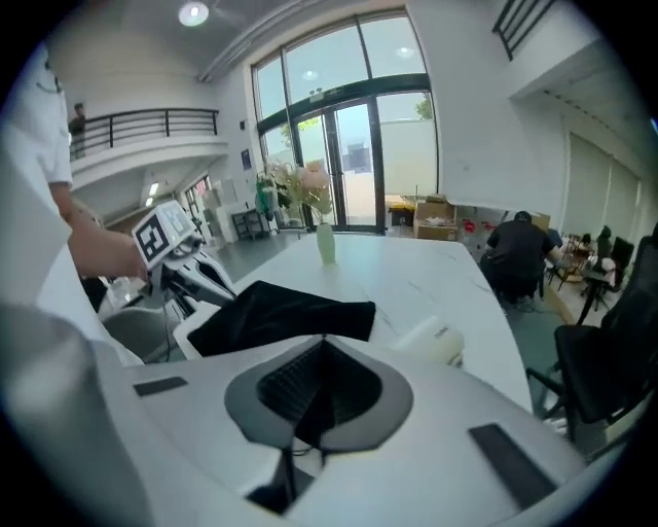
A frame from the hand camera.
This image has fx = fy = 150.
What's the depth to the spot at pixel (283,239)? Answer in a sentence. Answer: The image puts the spot at pixel (283,239) at a depth of 134.2 in.
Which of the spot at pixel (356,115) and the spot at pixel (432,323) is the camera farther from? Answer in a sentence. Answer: Of the spot at pixel (356,115) and the spot at pixel (432,323), the camera is farther from the spot at pixel (356,115).
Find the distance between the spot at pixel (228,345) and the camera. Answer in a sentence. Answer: The z-distance from the camera to the spot at pixel (228,345) is 9.7 in.
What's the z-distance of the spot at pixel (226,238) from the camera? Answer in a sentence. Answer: In this image, the depth of the spot at pixel (226,238) is roughly 151.8 in.
